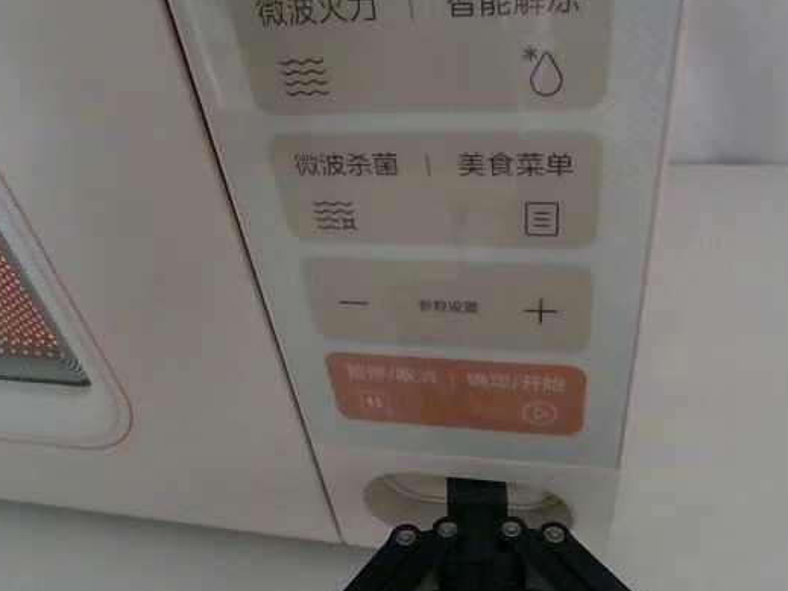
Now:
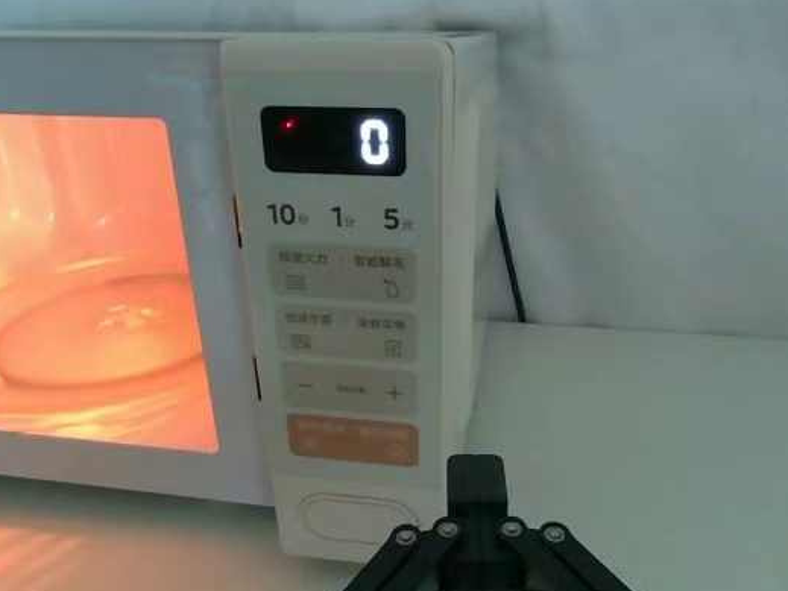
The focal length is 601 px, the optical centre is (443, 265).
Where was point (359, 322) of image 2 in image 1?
[462, 166]
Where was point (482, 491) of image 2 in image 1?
on the gripper
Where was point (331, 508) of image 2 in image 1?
[421, 492]
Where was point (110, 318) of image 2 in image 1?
hidden
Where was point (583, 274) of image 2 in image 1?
[730, 88]
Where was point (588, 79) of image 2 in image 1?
out of view
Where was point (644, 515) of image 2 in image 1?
out of view
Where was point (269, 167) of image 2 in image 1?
out of view
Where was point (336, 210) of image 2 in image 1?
out of view
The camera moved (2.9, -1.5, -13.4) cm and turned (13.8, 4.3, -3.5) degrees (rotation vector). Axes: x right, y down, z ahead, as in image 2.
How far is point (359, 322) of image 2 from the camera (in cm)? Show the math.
In image 1: (462, 166)
Lens distortion: small
Corrected for the turn = (462, 166) rotated by (-13.8, -4.3, 3.5) degrees = (418, 312)
Shift in x = 418 - 359 = 59 px
Pixels from centre = 418 - 443 = -25 px
Depth = (focal length · move right - pixels from centre · move ahead) / shift = (601 · 2.9 - (-25) · (-13.4)) / 59 = (1742.9 - 335) / 59 = 1407.9 / 59 = 23.9 cm
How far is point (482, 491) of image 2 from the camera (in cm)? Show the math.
In image 1: it moves with the camera, so can't triangulate
Depth by eye ≈ 14.9 cm
